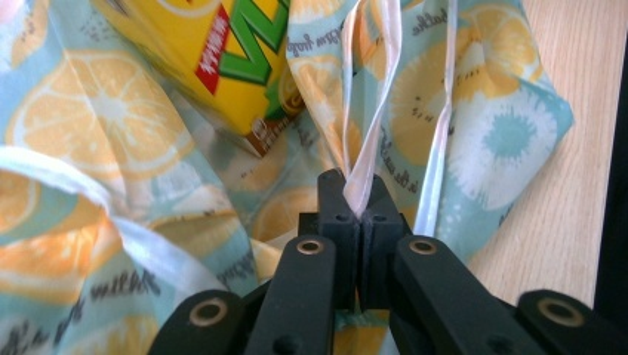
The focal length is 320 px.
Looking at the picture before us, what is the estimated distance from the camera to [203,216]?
0.10 meters

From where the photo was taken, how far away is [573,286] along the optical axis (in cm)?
11.5

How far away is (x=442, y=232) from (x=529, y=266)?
5.5cm

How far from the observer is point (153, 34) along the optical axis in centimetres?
9.7

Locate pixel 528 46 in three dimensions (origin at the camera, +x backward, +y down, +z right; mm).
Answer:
(-120, -49, 81)

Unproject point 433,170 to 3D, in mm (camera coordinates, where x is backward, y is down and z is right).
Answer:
(-97, -2, 36)

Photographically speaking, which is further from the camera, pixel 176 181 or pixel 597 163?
pixel 597 163

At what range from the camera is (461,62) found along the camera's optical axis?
14.0 centimetres

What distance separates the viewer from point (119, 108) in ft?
0.33

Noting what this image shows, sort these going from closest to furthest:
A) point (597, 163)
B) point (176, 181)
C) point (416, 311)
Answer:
point (416, 311) < point (176, 181) < point (597, 163)

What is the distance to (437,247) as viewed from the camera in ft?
0.24

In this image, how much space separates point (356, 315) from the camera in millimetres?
86

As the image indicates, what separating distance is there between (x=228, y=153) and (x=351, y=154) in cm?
8.6

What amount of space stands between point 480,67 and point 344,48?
58mm

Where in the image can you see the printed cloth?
(89, 133)

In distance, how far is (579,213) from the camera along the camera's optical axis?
0.12m

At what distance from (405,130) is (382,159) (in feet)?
0.06

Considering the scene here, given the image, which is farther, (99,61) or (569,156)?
(569,156)
